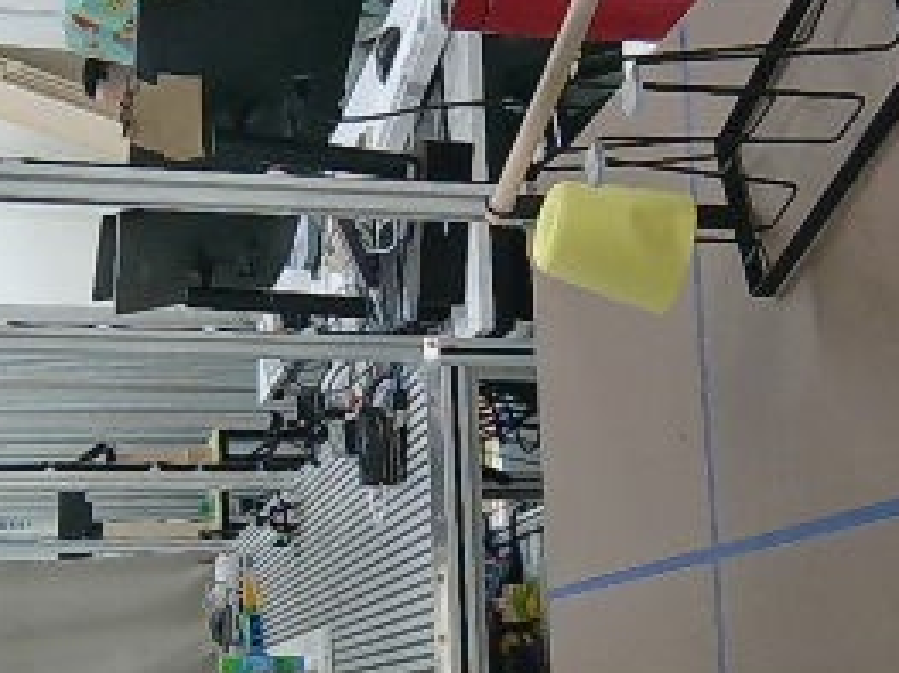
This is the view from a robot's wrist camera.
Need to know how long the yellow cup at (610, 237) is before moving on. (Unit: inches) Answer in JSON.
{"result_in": 3.8}
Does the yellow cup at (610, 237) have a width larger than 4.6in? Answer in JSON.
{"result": false}
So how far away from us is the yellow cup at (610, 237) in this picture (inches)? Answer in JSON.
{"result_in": 37.5}
